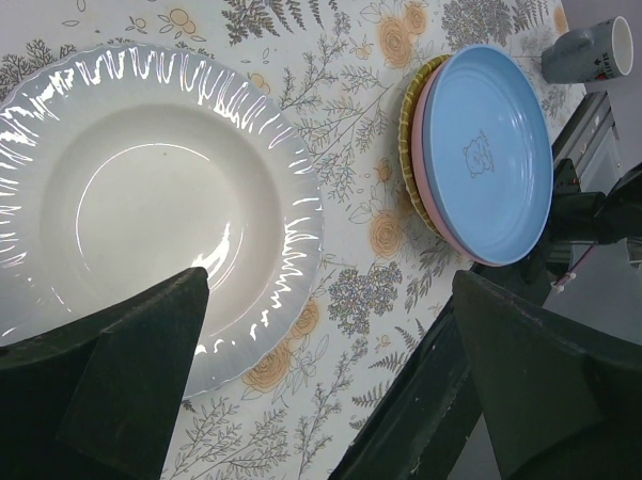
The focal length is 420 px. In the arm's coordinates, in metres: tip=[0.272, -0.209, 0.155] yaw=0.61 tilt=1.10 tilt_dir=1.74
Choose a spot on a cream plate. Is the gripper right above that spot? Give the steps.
Cream plate: pixel (151, 165)
Spot straight below the gripper: (187, 267)
Offset right in the image ≈ -0.025 m
Offset up in the image ≈ 0.058 m
Image right, in the arm's axes = (cos(yaw), sin(yaw)) = (cos(0.61), sin(0.61)) = (0.820, 0.573)
Image up, in the arm's axes = (-sin(yaw), cos(yaw)) = (-0.573, 0.820)
Move = offset right * image right + offset up * image up = -0.025 * (0.820, 0.573) + 0.058 * (-0.573, 0.820) = (-0.054, 0.033) m
Target = tip + move = (0.272, -0.209) + (-0.054, 0.033) = (0.218, -0.176) m
Distance to move = sqrt((-0.054)^2 + 0.033^2) = 0.063 m
Lined up (within 0.02 m)? 0.063 >= 0.02, so no
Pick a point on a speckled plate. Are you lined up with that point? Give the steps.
Speckled plate: pixel (423, 74)
Spot straight below the gripper: (187, 267)
Offset right in the image ≈ 0.187 m
Offset up in the image ≈ 0.163 m
Image right, in the arm's axes = (cos(yaw), sin(yaw)) = (cos(0.61), sin(0.61)) = (0.820, 0.573)
Image up, in the arm's axes = (-sin(yaw), cos(yaw)) = (-0.573, 0.820)
Move = offset right * image right + offset up * image up = 0.187 * (0.820, 0.573) + 0.163 * (-0.573, 0.820) = (0.060, 0.241) m
Target = tip + move = (0.272, -0.209) + (0.060, 0.241) = (0.332, 0.032) m
Distance to move = sqrt(0.060^2 + 0.241^2) = 0.248 m
Lined up (within 0.02 m)? 0.248 >= 0.02, so no
